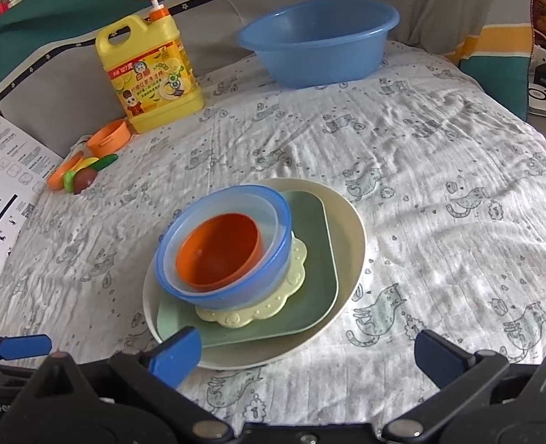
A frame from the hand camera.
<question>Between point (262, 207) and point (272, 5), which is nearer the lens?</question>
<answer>Point (262, 207) is closer.</answer>
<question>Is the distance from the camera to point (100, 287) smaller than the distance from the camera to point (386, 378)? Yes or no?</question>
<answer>No</answer>
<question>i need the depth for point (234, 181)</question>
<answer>Approximately 37.2 cm.</answer>
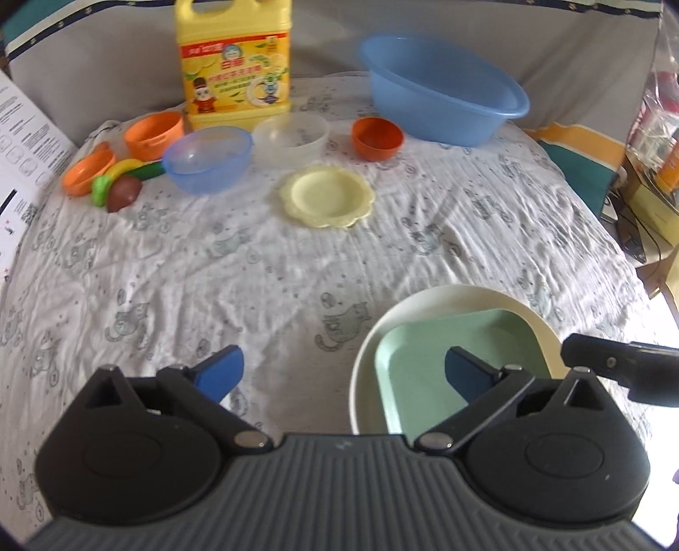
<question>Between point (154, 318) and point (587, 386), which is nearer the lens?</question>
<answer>Point (587, 386) is closer.</answer>
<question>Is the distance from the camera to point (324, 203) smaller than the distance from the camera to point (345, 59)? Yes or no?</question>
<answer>Yes</answer>
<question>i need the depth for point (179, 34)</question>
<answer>Approximately 26.5 cm.</answer>
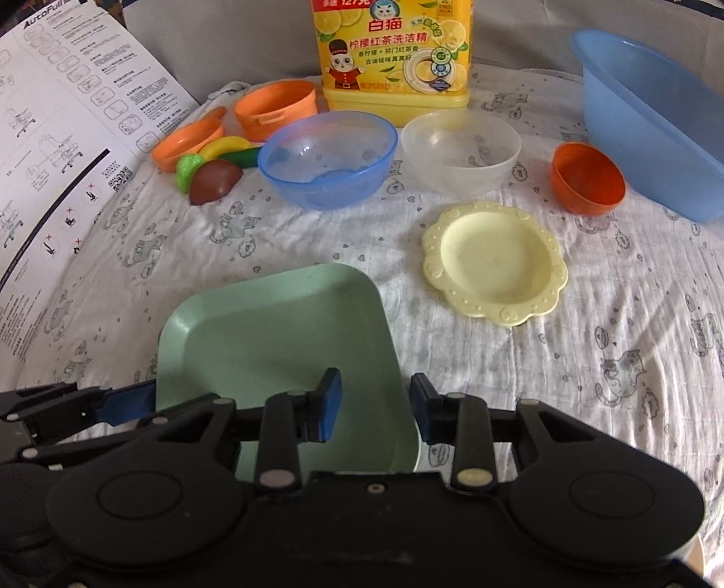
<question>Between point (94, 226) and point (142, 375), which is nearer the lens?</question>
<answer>Point (142, 375) is closer.</answer>
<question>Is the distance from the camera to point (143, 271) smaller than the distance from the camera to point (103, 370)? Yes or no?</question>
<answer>No</answer>
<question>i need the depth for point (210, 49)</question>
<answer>Approximately 39.3 cm.</answer>
